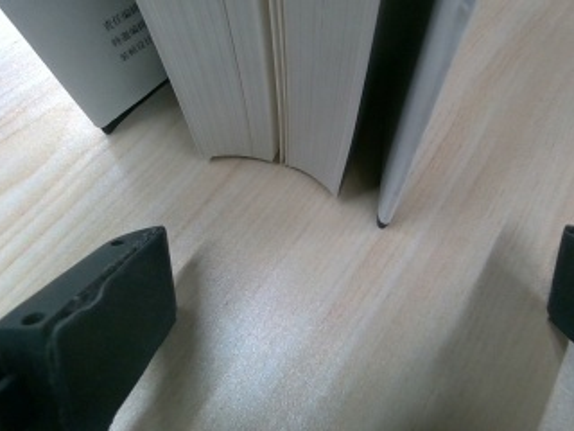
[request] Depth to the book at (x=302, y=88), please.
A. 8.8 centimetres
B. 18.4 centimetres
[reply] A
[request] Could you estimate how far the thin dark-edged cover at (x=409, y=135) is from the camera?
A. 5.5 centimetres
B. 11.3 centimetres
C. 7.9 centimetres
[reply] C
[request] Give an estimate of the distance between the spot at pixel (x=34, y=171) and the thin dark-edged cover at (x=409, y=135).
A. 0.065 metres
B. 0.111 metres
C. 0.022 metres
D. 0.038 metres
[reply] B
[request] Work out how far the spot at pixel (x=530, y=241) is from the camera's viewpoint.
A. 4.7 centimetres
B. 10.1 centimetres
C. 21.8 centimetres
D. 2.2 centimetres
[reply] B
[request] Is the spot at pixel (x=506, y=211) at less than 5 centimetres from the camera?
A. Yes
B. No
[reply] B
